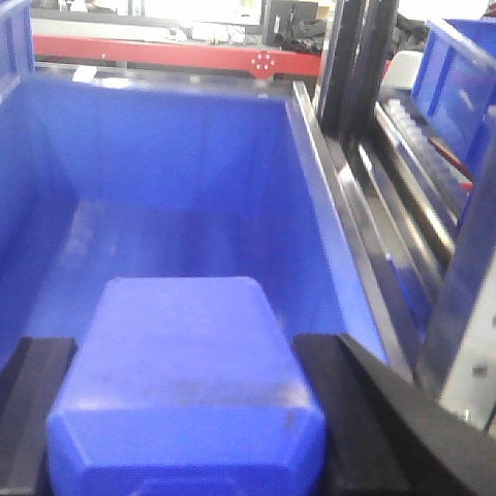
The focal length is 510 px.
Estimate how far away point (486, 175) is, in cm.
38.2
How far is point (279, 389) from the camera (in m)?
0.078
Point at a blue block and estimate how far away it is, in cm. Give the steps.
Pixel: (187, 398)
Edge pixels: (63, 386), (308, 386)
Apparent size = 308 - 63 = 245 px
Real size ~ 3.8 cm
Depth = focal length * real size / apparent size = 510 * 3.8 / 245 = 7.9 cm
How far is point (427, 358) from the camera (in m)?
0.457
